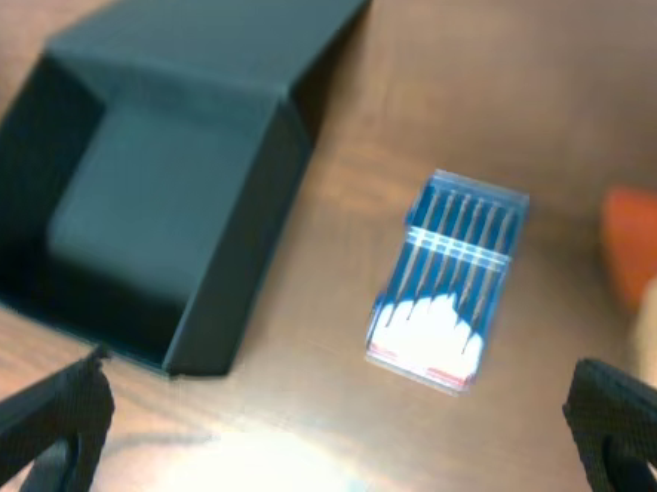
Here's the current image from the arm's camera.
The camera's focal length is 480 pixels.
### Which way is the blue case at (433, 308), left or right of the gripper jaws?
Right.

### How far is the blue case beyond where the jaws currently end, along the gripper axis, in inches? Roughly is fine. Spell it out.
Eight inches.

